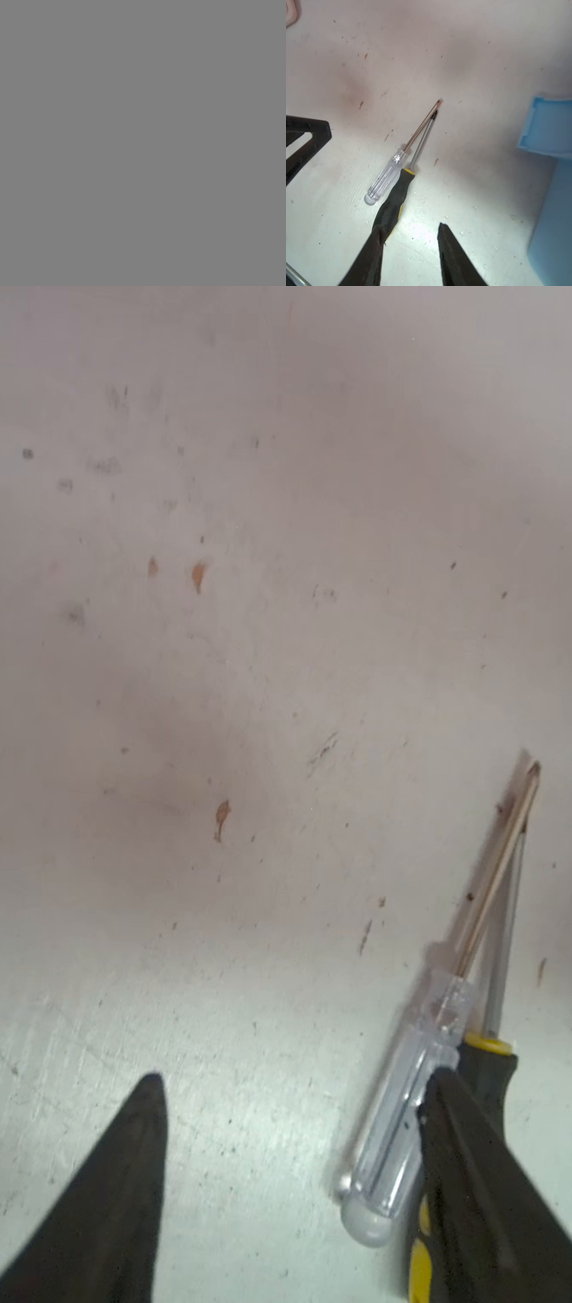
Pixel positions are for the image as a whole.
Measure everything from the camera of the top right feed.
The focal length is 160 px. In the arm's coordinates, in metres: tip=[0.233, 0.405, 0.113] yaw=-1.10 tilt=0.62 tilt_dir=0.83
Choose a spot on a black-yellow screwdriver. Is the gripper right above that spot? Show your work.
Black-yellow screwdriver: pixel (399, 188)
Going straight down, the gripper lands at: (427, 197)
Offset right in the image ≈ -0.029 m
Offset up in the image ≈ 0.012 m
Image right, in the arm's axes = (cos(yaw), sin(yaw)) = (cos(-1.10), sin(-1.10)) = (0.454, -0.891)
Image up, in the arm's axes = (-sin(yaw), cos(yaw)) = (0.891, 0.454)
Move = offset right * image right + offset up * image up = -0.029 * (0.454, -0.891) + 0.012 * (0.891, 0.454) = (-0.002, 0.031) m
New position = tip + move = (0.233, 0.405) + (-0.002, 0.031) = (0.231, 0.436) m
Distance to move = sqrt((-0.002)^2 + 0.031^2) = 0.031 m
Lined up (within 0.02 m)? 0.031 >= 0.02, so no
